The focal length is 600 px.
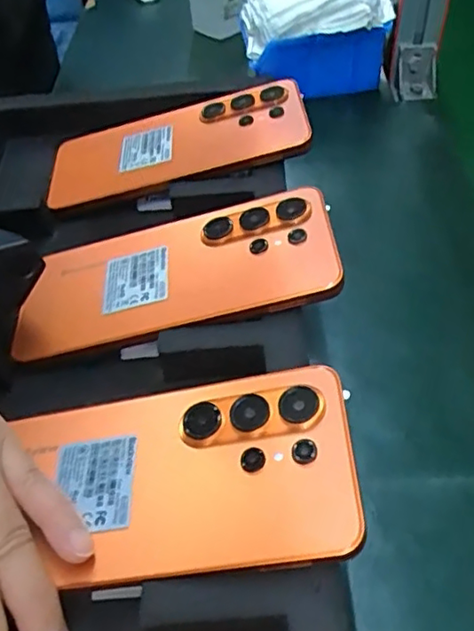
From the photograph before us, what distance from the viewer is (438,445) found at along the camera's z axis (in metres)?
0.338

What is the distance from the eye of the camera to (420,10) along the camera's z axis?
2.317ft

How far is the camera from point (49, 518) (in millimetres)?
222

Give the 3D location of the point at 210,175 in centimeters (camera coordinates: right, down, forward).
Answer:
(-1.6, -8.6, 36.7)

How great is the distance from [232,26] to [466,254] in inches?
17.18

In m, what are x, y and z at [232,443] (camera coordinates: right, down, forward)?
(-0.002, 0.050, 0.233)

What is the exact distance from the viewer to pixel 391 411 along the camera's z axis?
35.7 cm

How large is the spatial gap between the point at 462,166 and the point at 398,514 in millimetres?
368

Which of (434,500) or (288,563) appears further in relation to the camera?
(434,500)

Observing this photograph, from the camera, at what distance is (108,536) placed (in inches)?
8.80

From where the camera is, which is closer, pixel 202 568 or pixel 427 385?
pixel 202 568

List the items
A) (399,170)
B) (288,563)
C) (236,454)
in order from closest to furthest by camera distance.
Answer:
(288,563) → (236,454) → (399,170)

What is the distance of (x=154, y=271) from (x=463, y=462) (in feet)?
0.654

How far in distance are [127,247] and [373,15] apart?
1.197 ft

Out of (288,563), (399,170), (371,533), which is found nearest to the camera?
(288,563)

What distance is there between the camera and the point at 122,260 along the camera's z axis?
32.6 centimetres

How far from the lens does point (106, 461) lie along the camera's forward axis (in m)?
0.244

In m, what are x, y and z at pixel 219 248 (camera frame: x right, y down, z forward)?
(-0.009, -0.035, 0.313)

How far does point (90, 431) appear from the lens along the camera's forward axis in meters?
0.257

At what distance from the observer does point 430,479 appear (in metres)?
0.324

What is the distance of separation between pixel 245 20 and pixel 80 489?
0.542 m

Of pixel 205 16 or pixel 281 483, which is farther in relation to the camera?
pixel 205 16
